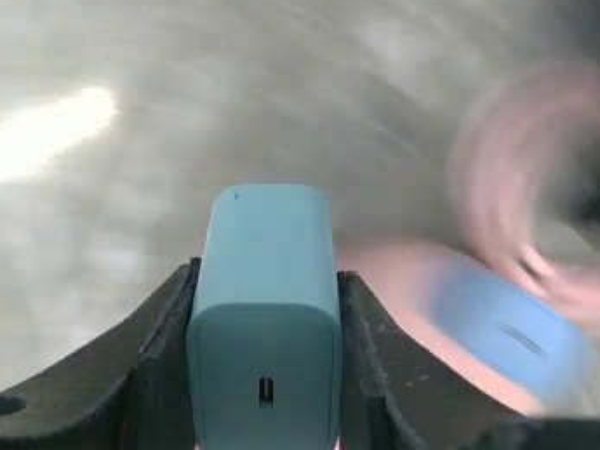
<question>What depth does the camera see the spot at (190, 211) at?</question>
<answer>10.7 inches</answer>
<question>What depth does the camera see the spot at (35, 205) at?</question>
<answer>10.2 inches</answer>
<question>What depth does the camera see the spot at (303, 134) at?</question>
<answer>10.8 inches</answer>
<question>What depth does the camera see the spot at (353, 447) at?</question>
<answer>1.3 inches</answer>
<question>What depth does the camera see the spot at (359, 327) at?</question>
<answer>4.6 inches</answer>
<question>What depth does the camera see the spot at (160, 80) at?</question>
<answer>10.3 inches</answer>
